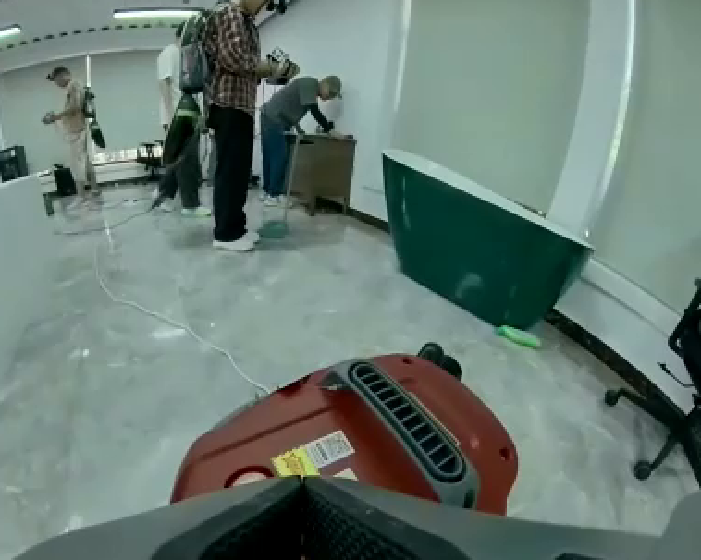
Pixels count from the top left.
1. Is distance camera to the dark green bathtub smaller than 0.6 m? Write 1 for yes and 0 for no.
0
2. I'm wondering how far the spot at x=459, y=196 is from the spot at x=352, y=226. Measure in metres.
1.46 m
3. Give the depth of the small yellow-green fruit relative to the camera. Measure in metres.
I don't see any small yellow-green fruit in this image.
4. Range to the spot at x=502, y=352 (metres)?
1.19 m
